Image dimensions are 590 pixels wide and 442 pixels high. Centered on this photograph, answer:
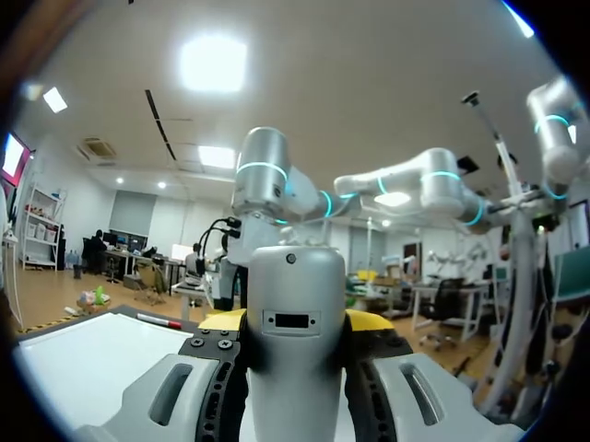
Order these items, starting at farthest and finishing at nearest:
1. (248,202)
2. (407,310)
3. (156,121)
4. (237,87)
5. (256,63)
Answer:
(407,310), (156,121), (237,87), (256,63), (248,202)

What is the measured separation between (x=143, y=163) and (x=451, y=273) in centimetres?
628.6

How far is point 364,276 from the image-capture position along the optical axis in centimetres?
454.3

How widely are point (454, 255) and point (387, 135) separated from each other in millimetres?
2492

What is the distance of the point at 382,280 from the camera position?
3947 millimetres

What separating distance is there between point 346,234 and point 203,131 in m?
3.869

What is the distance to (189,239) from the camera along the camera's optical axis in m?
4.192

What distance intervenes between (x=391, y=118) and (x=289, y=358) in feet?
8.054

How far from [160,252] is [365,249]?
5146 mm

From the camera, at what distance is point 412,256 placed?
4.600 meters

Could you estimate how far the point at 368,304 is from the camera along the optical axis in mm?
3647

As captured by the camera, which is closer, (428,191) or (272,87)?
(428,191)

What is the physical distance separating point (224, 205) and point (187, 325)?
4.534 m

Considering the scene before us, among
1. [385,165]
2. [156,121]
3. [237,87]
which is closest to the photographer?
[237,87]

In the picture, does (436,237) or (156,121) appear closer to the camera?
(156,121)

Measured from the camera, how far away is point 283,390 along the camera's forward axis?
67 millimetres

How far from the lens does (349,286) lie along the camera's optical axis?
7.433ft

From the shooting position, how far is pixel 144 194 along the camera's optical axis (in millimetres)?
4074

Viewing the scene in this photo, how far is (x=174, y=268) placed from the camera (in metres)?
3.881

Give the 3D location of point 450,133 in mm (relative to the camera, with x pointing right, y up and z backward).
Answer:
(1925, 1205, -1724)

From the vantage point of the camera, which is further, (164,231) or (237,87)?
(164,231)

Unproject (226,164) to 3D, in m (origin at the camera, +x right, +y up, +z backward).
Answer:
(-1.301, 1.128, -3.162)

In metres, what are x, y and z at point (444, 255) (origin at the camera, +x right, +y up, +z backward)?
(2.686, -0.512, -2.870)
